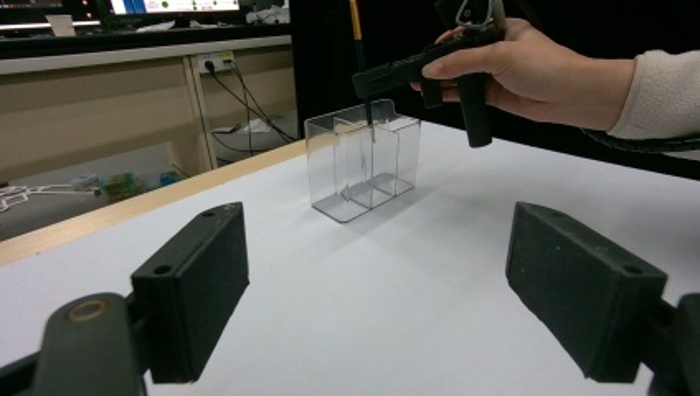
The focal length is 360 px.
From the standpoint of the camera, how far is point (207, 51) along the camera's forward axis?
1.339m

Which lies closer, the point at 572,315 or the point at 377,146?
the point at 572,315

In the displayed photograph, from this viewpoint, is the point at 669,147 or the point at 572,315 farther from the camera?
the point at 669,147

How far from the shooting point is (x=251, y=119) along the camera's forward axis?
1.656 meters

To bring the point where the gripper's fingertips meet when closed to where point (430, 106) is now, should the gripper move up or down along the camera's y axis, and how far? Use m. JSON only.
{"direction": "up", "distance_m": 0.096}

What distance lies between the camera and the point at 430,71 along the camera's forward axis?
31.6 centimetres

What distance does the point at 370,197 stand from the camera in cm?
39.6

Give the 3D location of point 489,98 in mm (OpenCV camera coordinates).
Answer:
(140, -97, 352)

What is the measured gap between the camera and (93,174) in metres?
1.928

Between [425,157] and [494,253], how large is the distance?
0.231 metres

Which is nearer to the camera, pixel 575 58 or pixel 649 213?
pixel 575 58

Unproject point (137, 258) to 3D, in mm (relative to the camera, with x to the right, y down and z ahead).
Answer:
(-198, 58, 335)

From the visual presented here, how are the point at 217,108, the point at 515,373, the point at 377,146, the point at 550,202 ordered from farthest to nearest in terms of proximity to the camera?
1. the point at 217,108
2. the point at 550,202
3. the point at 377,146
4. the point at 515,373

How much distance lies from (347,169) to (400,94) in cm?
92.5

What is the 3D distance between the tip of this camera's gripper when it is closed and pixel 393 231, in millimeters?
261

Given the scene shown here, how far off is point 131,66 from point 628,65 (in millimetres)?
1470

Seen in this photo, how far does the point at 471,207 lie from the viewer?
1.343ft

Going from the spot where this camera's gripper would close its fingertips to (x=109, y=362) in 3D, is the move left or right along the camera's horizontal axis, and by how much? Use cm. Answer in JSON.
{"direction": "left", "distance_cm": 4.2}

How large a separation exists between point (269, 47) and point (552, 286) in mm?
1669

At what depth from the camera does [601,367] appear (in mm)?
68

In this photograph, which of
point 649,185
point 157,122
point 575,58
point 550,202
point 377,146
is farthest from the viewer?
point 157,122

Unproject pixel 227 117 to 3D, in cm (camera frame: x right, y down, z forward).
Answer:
(-53.8, -35.1, 158.9)

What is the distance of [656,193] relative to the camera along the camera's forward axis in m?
0.437

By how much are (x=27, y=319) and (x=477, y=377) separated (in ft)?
1.086

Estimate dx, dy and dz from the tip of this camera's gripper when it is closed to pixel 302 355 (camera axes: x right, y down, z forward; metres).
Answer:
(-0.041, 0.101, 0.129)

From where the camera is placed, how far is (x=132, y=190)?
1767 mm

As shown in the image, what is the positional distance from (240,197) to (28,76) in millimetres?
1206
